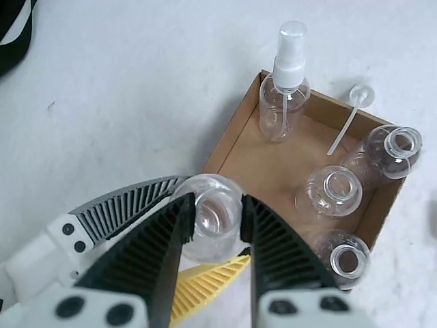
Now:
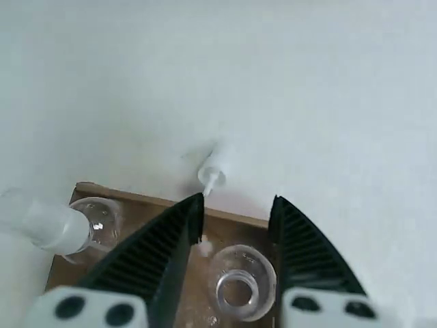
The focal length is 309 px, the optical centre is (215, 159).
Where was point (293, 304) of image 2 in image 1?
on the gripper
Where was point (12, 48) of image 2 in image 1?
out of view
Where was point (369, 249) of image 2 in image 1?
out of view
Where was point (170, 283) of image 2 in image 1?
on the gripper
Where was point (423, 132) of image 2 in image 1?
out of view
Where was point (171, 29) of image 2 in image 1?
out of view
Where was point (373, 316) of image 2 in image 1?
on the gripper
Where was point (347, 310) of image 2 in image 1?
on the gripper
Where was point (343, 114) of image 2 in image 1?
out of view
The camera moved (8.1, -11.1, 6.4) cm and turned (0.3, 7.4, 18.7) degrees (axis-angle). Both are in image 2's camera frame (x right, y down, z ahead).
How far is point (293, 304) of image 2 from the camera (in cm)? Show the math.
In image 1: it moves with the camera, so can't triangulate
Estimated depth ≈ 7.8 cm
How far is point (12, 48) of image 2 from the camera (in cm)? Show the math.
In image 1: out of view, so can't triangulate
Estimated depth ≈ 33.9 cm
